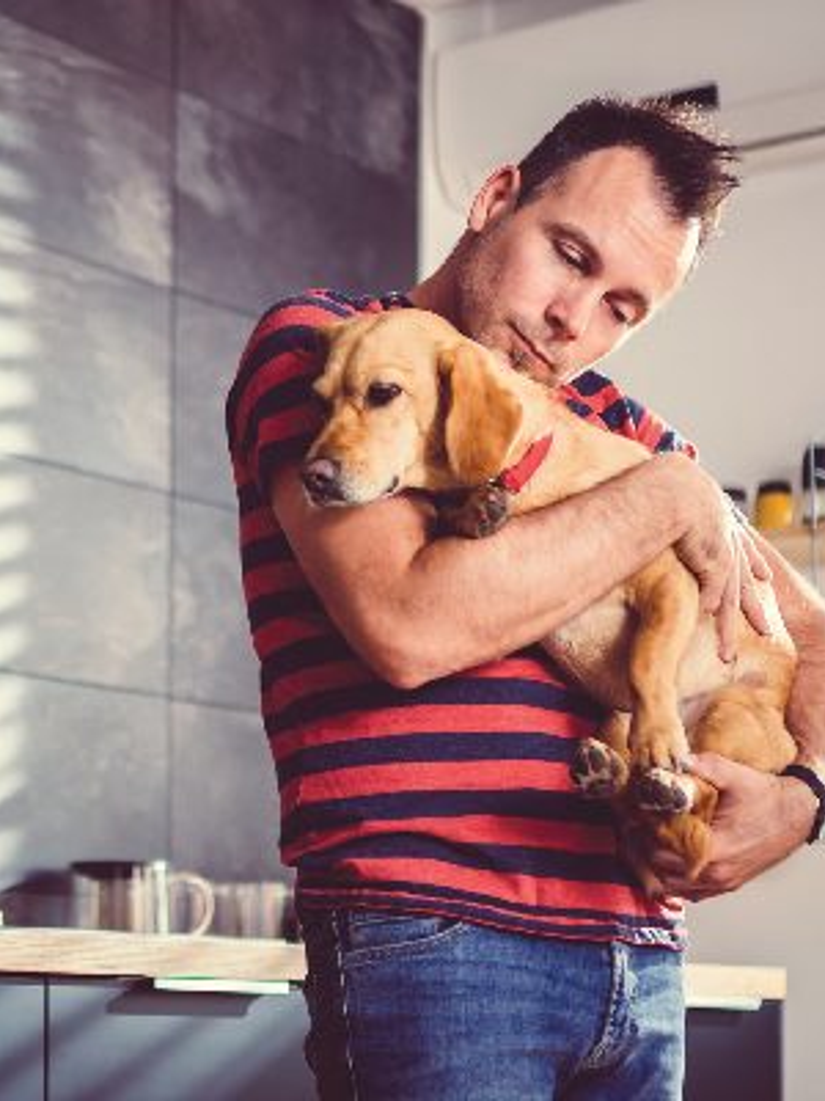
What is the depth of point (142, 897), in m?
3.227
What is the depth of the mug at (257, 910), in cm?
346.1
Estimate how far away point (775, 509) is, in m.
3.667
